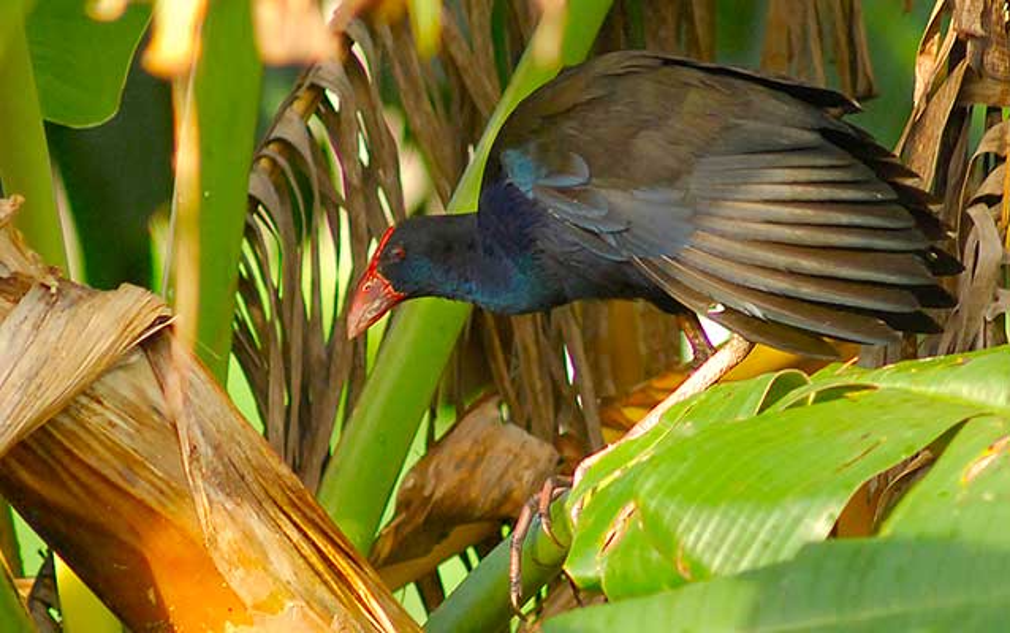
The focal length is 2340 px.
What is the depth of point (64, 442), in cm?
100.9
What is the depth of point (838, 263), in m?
1.316
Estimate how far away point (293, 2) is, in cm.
89.6
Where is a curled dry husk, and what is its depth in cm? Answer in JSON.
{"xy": [461, 492], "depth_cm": 151.0}
